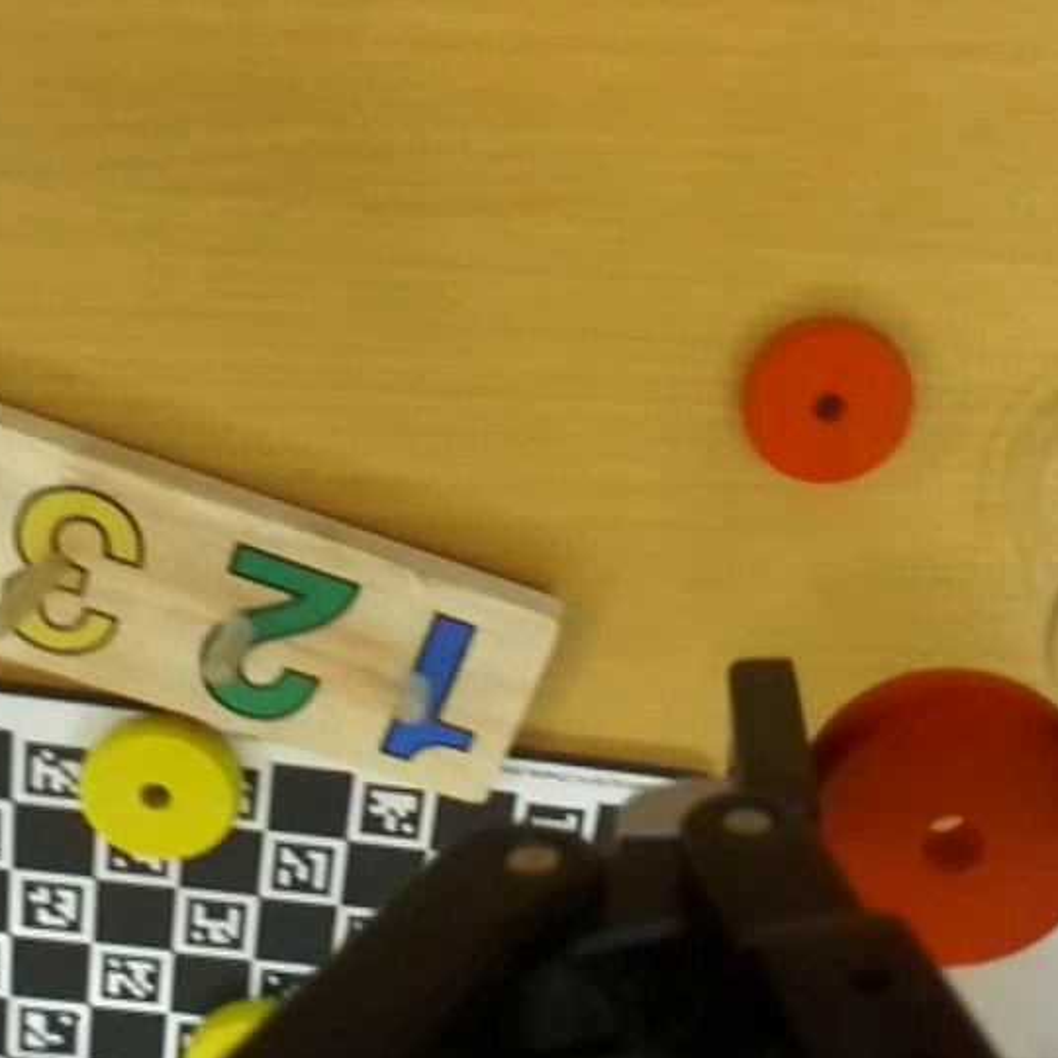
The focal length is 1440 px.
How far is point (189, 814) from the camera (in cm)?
33.8
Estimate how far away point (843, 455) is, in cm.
31.3
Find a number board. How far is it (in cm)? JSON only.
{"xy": [400, 641], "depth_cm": 32.1}
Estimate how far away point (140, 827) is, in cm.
33.9
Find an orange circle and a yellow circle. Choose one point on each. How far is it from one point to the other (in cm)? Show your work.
Orange circle: pixel (825, 383), depth ≈ 30.6 cm
Yellow circle: pixel (165, 765), depth ≈ 33.3 cm
Difference across the image ≈ 17.3 cm
Depth difference = 33.3 − 30.6 = 2.7 cm
Distance = √(difference across the image² + depth difference²) = √(17.3² + 2.7²) = 17.5 cm
